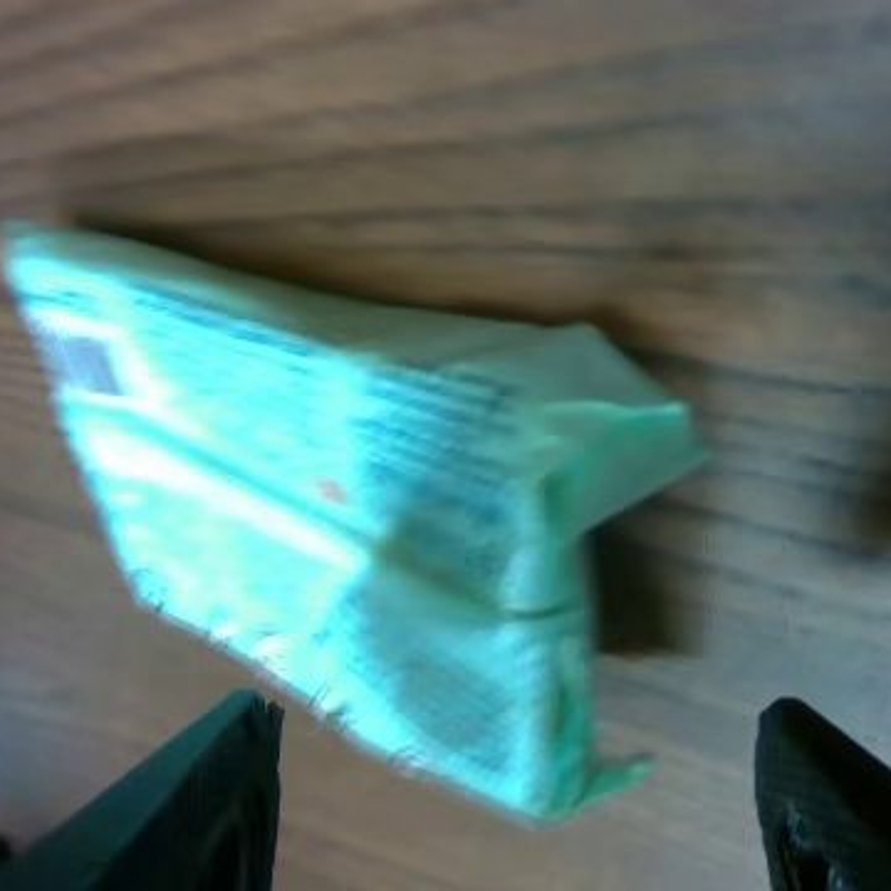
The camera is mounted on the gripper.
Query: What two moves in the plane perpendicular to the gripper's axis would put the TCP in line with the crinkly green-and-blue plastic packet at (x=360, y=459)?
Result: 0.9in left and 1.1in up
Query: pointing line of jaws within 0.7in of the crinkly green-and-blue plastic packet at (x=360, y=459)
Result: No
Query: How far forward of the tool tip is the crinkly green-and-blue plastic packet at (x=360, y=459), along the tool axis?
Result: Approximately 0.7in
